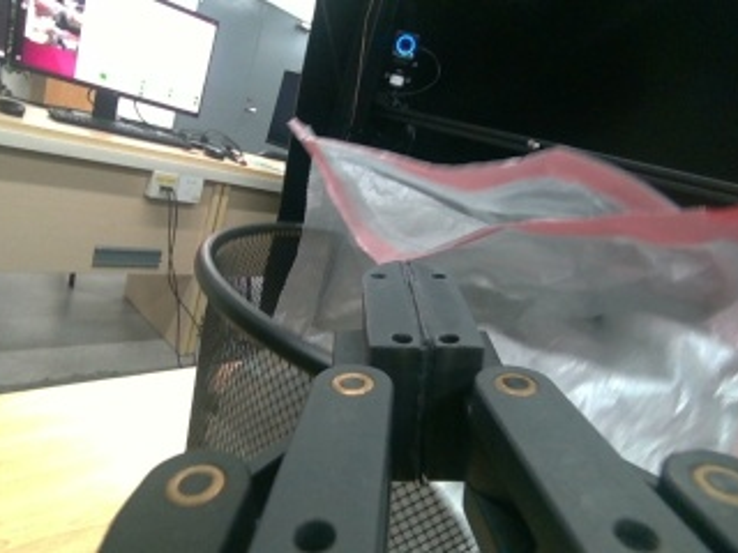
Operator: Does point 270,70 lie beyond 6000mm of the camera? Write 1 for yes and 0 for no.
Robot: 0
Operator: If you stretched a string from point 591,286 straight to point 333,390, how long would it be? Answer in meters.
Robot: 0.159m
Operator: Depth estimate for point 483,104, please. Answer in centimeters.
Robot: 140.0cm
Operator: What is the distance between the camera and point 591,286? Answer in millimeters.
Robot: 199mm
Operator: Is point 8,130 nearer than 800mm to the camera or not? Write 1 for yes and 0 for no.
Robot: 0
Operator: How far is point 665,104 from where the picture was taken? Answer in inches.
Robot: 43.0in
